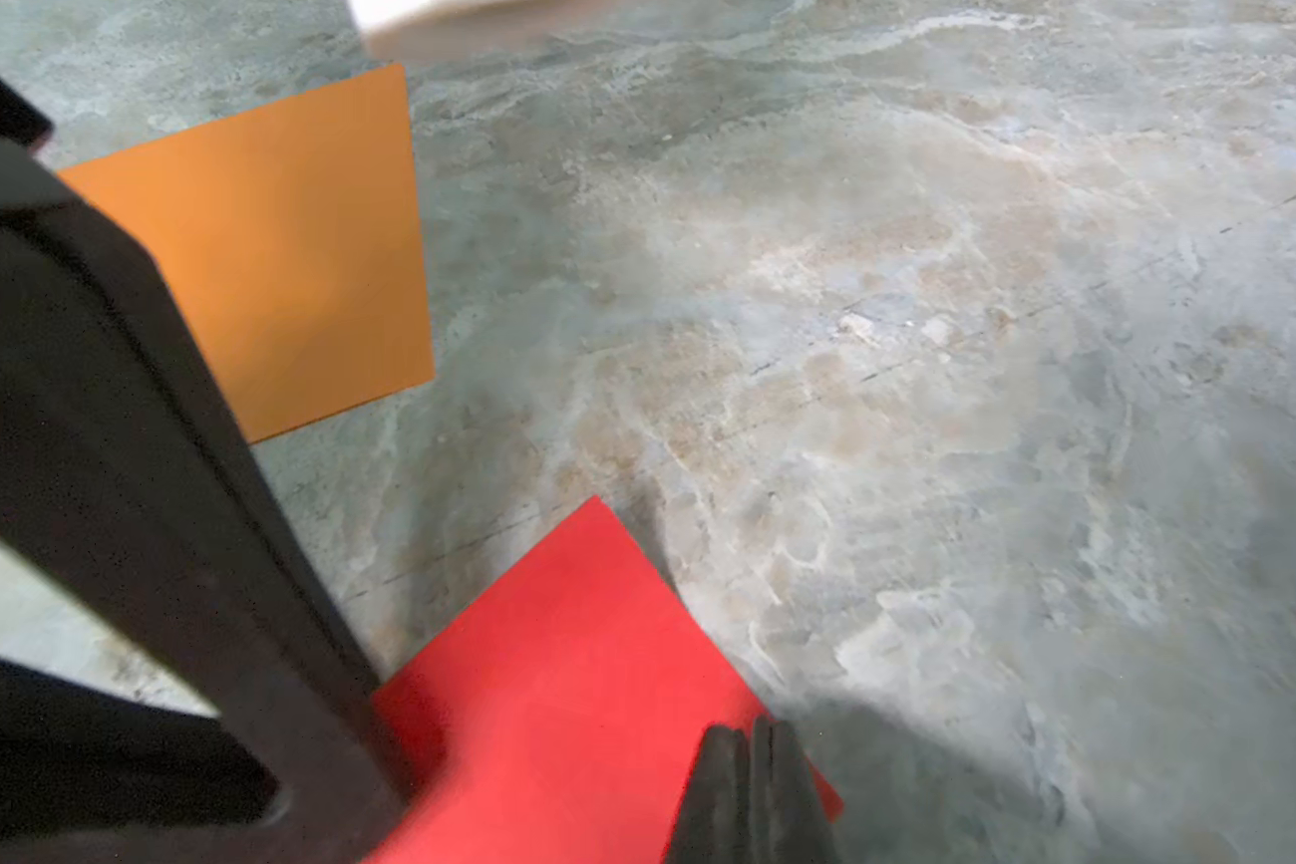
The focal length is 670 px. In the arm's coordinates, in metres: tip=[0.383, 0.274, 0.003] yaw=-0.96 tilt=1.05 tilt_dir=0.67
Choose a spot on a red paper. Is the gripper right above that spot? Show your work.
Red paper: at (551, 711)
Going straight down, the gripper lands at: (743, 778)
Gap right in the picture ≈ -0.029 m
Gap up in the picture ≈ 0.008 m
Picture right, in the arm's axes = (cos(yaw), sin(yaw)) = (cos(-0.96), sin(-0.96)) = (0.574, -0.819)
Picture up, in the arm's axes = (-sin(yaw), cos(yaw)) = (0.819, 0.574)
Move = gap right × picture right + gap up × picture up = -0.029 × (0.574, -0.819) + 0.008 × (0.819, 0.574) = (-0.010, 0.028) m
New position = tip + move = (0.383, 0.274) + (-0.010, 0.028) = (0.373, 0.302) m
Distance to move = √((-0.010)² + 0.028²) = 0.030 m
Lined up (within 0.02 m)? 0.030 ≥ 0.02, so no
